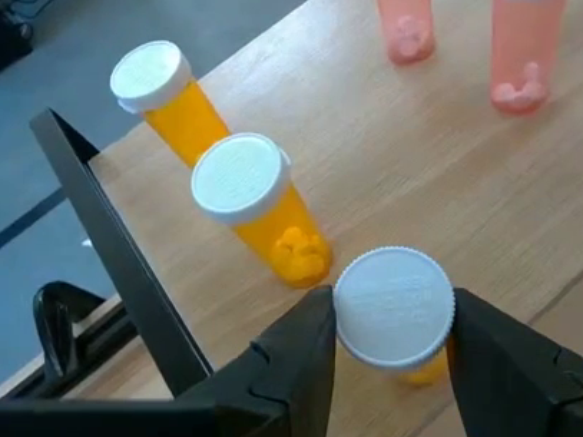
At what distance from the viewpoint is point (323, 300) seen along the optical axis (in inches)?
3.77

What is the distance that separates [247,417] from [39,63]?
2638 millimetres

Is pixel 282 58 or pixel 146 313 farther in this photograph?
pixel 282 58

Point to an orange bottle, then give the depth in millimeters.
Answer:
(394,313), 96 millimeters

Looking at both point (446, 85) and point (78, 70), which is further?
point (78, 70)

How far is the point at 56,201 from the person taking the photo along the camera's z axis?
70.65 inches

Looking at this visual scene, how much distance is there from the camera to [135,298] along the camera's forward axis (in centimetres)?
15.4

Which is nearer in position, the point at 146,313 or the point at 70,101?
the point at 146,313

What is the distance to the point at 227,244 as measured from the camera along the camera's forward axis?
196 mm

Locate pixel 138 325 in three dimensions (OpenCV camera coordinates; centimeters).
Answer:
(-4.6, 3.3, 14.9)

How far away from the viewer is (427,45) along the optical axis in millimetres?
204

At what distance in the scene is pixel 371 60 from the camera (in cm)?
21.9

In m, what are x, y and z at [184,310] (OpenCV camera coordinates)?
(-0.041, 0.036, 0.188)

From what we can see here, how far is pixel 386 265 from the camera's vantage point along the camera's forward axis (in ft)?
0.33

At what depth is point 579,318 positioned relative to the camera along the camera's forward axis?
0.26 m

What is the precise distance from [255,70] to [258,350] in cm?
19.5

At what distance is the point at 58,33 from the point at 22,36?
170 millimetres

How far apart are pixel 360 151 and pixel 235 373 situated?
0.472 ft
